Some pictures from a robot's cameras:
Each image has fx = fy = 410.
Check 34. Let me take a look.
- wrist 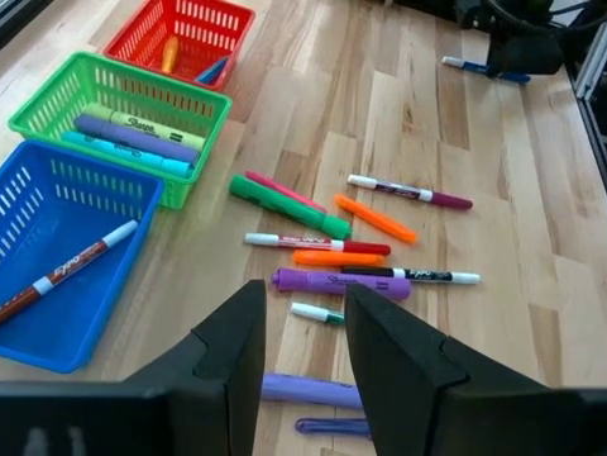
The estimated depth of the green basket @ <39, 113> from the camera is 32.7 centimetres.
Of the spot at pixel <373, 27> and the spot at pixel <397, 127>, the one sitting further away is the spot at pixel <373, 27>.
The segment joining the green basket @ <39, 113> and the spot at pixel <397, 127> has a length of 37.8 centimetres.
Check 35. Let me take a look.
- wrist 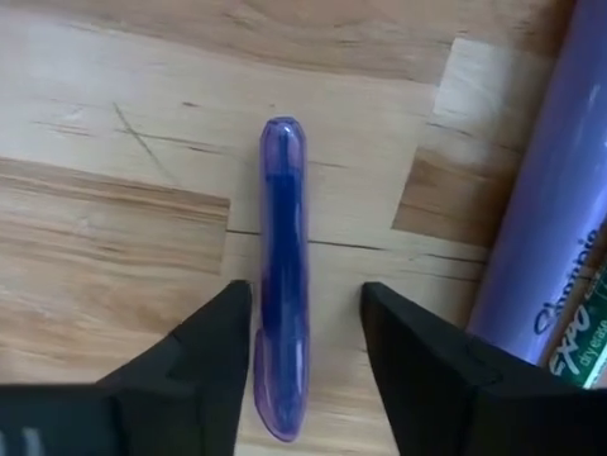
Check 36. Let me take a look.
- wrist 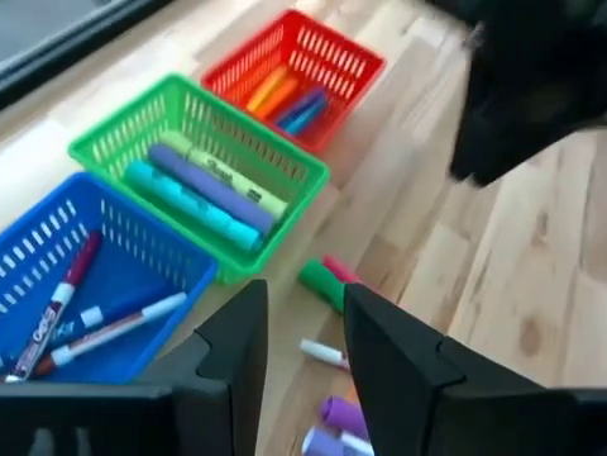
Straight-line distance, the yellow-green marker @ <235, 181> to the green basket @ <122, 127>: 9.4 centimetres.
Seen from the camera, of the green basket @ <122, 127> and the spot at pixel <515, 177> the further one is the spot at pixel <515, 177>.
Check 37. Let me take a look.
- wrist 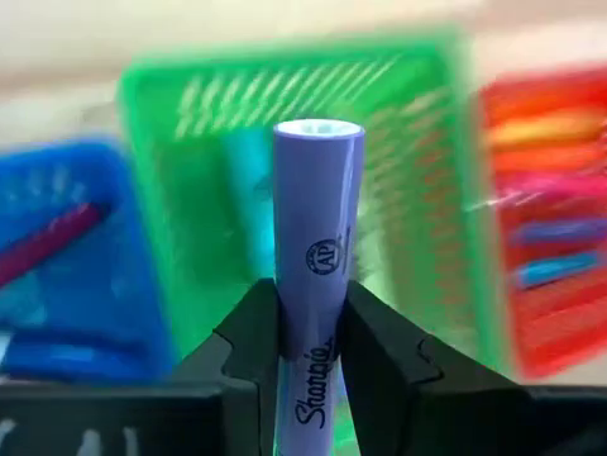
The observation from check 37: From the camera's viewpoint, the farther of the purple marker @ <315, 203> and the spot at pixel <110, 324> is the spot at pixel <110, 324>.
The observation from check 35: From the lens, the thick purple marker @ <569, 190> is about 8.5 centimetres away.
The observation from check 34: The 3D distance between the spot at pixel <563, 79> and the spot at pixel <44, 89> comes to 72.1 centimetres.
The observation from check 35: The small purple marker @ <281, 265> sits 8.8 centimetres from the camera.
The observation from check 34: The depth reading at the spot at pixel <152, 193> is 31.3 centimetres.
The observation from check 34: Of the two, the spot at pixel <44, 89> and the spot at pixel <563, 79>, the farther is the spot at pixel <563, 79>.
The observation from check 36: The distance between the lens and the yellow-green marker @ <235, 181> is 32.8 centimetres.
